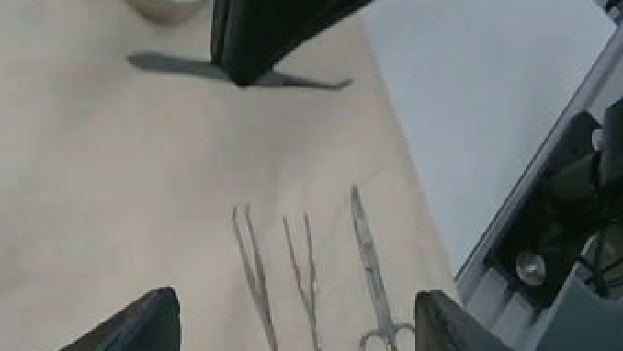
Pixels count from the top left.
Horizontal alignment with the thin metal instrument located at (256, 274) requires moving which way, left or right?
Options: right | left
left
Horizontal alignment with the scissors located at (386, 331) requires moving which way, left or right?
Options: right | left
right
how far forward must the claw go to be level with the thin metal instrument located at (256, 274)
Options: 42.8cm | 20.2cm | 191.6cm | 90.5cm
20.2cm
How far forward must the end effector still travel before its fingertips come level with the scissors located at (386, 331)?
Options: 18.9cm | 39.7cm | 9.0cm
18.9cm
